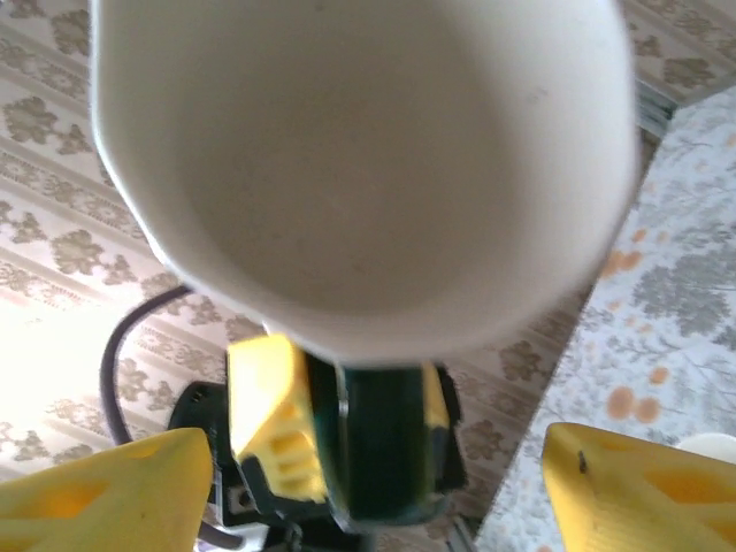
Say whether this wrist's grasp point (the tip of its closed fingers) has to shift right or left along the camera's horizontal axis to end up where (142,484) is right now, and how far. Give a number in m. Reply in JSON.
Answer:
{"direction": "left", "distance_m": 0.036}

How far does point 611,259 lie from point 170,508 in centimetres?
69.1

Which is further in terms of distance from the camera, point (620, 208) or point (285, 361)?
point (285, 361)

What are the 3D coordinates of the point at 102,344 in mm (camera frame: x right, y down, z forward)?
(-394, 101, 652)

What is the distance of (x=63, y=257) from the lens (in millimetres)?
644

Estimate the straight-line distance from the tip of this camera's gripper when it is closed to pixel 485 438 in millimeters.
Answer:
692

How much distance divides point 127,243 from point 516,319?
70.0 centimetres

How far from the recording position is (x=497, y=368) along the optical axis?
722 millimetres

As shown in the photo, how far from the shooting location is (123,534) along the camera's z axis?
0.202ft

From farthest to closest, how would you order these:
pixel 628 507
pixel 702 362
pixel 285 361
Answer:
pixel 702 362, pixel 285 361, pixel 628 507

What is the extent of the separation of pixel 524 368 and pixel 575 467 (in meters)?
0.691

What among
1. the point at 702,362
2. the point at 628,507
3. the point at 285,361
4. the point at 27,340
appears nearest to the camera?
the point at 628,507

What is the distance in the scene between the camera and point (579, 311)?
0.716 metres

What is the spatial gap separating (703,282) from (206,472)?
54.7cm

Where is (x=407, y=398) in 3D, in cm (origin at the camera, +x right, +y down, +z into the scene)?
(0.7, 2.3, 8.3)

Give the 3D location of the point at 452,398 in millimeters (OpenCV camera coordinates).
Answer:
(35, 53, 193)

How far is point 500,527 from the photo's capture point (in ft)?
1.976

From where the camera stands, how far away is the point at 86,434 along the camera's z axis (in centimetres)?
65.2

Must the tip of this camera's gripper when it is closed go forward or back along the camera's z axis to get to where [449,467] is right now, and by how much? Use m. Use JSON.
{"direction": "forward", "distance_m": 0.073}

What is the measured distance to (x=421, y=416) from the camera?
3.31 inches

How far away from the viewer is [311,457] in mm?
127

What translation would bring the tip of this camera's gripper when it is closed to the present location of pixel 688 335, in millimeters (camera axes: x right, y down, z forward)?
(328, 26, 368)

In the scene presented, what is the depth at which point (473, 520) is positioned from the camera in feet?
2.327

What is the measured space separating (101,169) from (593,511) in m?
0.741

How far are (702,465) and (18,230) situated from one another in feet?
2.623
